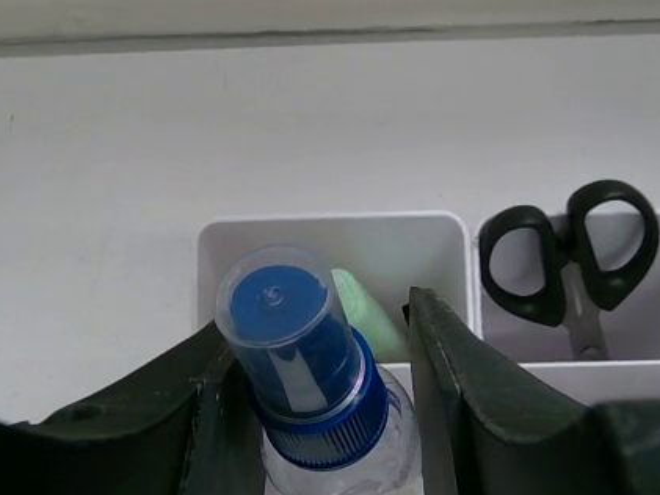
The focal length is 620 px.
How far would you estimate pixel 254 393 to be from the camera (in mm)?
102

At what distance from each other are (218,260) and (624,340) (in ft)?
0.565

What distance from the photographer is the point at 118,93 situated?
0.441m

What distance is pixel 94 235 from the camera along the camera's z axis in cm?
37.9

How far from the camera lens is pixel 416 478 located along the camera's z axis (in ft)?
0.432

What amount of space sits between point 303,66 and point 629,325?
0.295m

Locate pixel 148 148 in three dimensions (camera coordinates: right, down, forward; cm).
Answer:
(-12.0, -6.6, 41.3)

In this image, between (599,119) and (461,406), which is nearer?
(461,406)

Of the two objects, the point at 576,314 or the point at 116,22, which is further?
the point at 116,22

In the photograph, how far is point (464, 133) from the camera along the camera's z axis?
1.327 feet

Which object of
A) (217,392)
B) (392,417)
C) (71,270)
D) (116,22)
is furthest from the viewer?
(116,22)

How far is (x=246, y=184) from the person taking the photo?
1.287ft

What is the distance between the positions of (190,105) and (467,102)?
7.59 inches

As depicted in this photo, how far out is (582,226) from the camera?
0.202 metres

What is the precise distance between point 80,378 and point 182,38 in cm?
28.0

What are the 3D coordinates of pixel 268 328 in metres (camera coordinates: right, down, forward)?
(-0.009, 0.011, 0.088)

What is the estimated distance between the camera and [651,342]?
249 millimetres

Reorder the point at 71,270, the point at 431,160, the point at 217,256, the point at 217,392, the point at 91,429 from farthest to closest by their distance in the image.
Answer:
the point at 431,160
the point at 71,270
the point at 217,256
the point at 217,392
the point at 91,429

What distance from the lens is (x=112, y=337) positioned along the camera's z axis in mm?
343

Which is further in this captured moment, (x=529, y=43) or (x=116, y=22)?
(x=116, y=22)

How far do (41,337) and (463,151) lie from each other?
27.4 centimetres

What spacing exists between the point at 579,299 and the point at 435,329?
139mm

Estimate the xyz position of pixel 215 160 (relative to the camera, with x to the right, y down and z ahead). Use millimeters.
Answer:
(-74, -57, 404)
